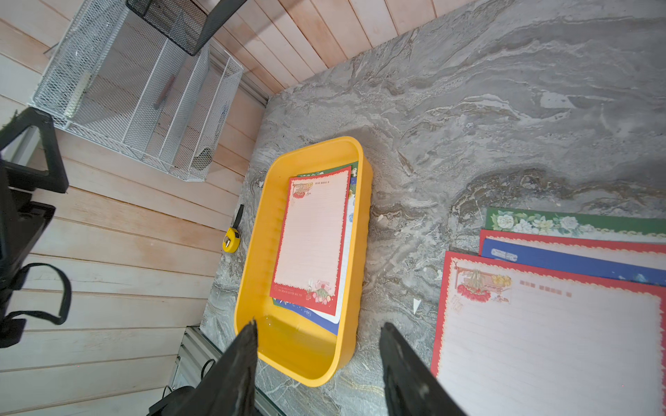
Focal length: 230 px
the paper seen at 549,343 forward distance from tips along the approach axis: 3.4 inches.
the red-bordered sheet seen at 306,275 forward distance from tips along the approach axis: 11.0 inches.
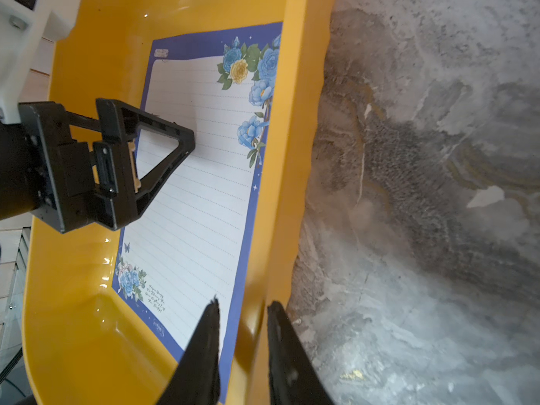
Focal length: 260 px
the blue rose sheet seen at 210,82 forward distance from tips along the approach axis: 5.8 inches.
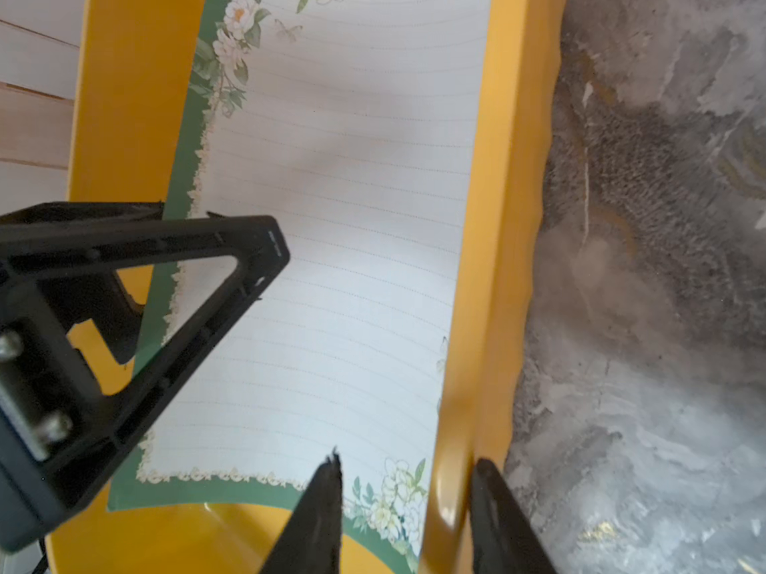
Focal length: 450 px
the paper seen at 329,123 forward distance from tips along the approach axis: 5.2 inches.
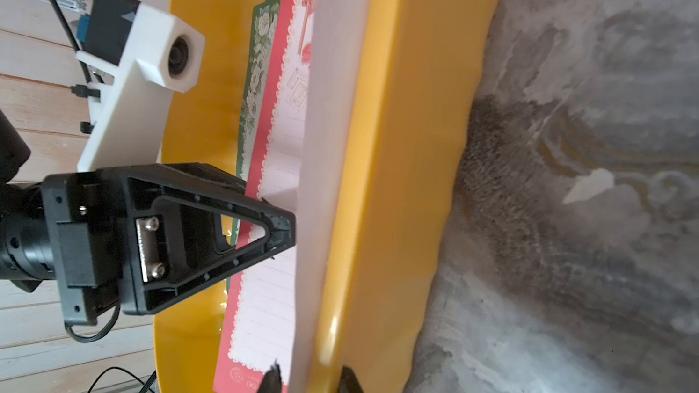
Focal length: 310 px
the paper seen at 258,326 forward distance from tips along the approach axis: 2.4 inches.
